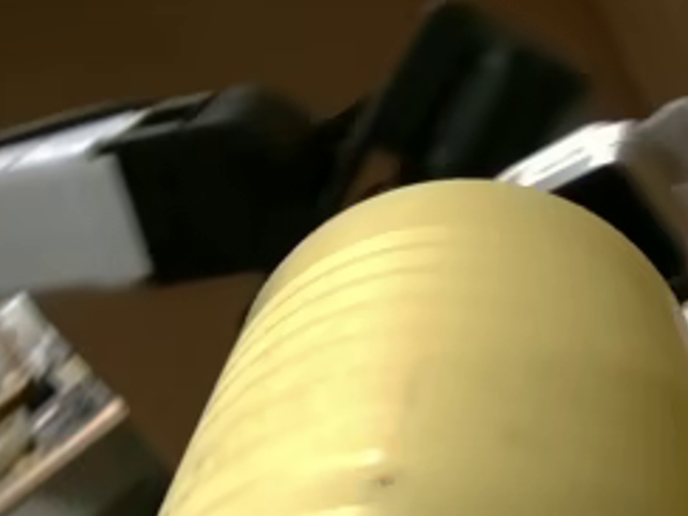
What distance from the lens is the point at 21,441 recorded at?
1985 mm

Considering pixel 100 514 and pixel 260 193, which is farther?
pixel 100 514

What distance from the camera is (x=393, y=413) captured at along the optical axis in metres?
0.08

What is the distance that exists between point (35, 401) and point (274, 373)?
83.21 inches

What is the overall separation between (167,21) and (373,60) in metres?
0.20

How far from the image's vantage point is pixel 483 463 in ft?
0.24

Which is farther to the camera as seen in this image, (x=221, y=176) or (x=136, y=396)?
(x=136, y=396)

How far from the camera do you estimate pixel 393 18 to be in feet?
3.06

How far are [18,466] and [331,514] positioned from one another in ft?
6.69

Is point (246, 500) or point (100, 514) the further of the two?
point (100, 514)

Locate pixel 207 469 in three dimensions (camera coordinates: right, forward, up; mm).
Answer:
(-13, 86, -20)

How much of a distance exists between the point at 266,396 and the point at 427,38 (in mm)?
253

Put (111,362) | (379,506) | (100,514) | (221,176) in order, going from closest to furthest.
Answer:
(379,506) → (221,176) → (111,362) → (100,514)

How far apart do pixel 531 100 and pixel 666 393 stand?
0.786ft

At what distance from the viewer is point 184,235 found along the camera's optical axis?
336mm

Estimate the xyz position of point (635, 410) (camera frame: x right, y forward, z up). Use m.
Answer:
(0.027, 0.080, -0.014)

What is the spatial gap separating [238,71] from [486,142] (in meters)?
0.60

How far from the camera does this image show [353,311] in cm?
9.1

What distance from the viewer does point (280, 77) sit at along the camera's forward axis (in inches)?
35.30

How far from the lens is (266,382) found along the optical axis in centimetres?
9.0

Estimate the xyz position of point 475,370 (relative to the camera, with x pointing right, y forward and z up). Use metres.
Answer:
(0.012, 0.081, -0.010)

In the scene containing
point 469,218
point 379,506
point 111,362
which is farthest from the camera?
point 111,362

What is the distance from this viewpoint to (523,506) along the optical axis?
0.226 ft
